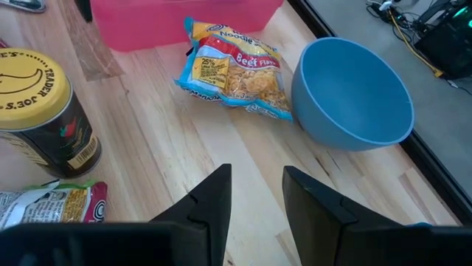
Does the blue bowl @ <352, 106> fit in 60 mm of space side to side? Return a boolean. false
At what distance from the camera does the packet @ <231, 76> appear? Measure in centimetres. Roughly 26.2 cm.
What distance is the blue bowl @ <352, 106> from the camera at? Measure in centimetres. The camera is 33.8 cm from the blue bowl @ <352, 106>.
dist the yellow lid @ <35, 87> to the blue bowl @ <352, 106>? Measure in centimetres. About 34.4 cm.
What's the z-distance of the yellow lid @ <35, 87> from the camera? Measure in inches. Around 5.2 in.
